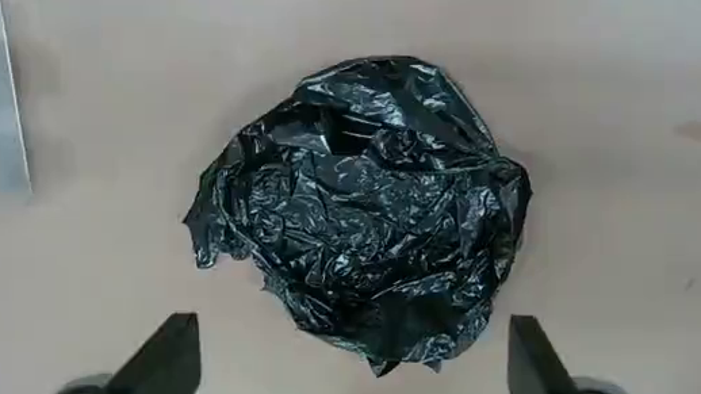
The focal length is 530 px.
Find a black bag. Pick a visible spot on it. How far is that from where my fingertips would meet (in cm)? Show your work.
Where the fingertips would meet: pixel (357, 324), depth ~ 15.6 cm
Black bag: pixel (375, 203), depth ~ 62.6 cm
Forward = object depth - fingertip depth = 62.6 - 15.6 = 47.0 cm
Right of the fingertips ~ -0.3 cm
Down from the fingertips ~ 0.9 cm
Distance = sqrt(forward**2 + right**2 + down**2) = sqrt(47.0**2 + (-0.3)**2 + 0.9**2) = 47.0 cm
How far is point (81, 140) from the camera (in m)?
0.621
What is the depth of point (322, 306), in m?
0.638
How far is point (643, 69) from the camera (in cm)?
59.6
